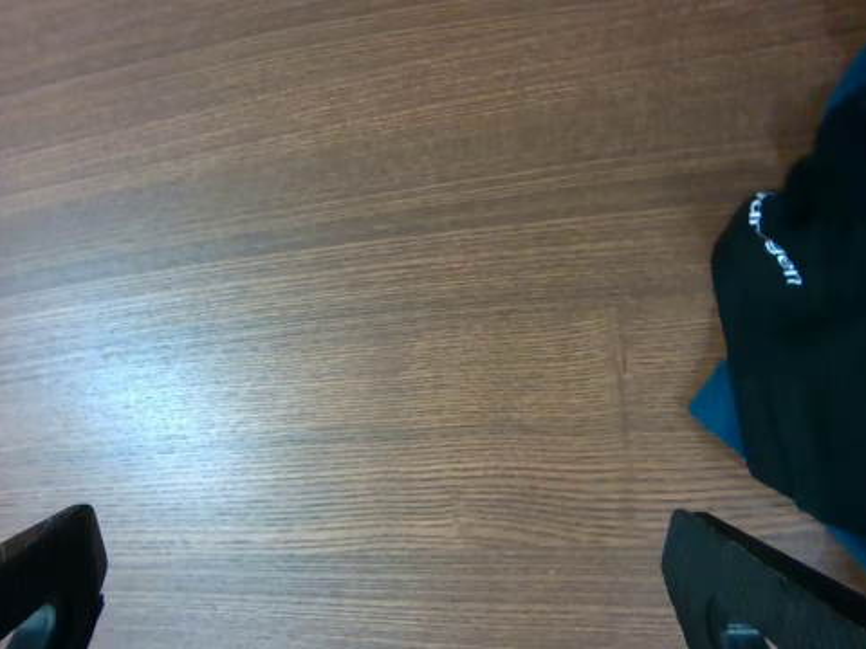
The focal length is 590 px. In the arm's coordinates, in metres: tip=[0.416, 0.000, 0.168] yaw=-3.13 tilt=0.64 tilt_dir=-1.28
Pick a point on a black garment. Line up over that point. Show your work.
Black garment: pixel (845, 262)
Where the gripper would land: (480, 470)
Gap right in the image ≈ 0.140 m
Gap up in the image ≈ 0.079 m
Image right, in the arm's axes = (cos(yaw), sin(yaw)) = (cos(-3.13), sin(-3.13)) = (-1.000, -0.012)
Image up, in the arm's axes = (-sin(yaw), cos(yaw)) = (0.012, -1.000)
Move = gap right × image right + gap up × image up = 0.140 × (-1.000, -0.012) + 0.079 × (0.012, -1.000) = (-0.139, -0.081) m
Goal = tip + move = (0.416, 0.000) + (-0.139, -0.081) = (0.277, -0.081) m
Length of the move = √((-0.139)² + (-0.081)²) = 0.161 m
Lined up before the move (within 0.02 m)? 0.161 ≥ 0.02, so no
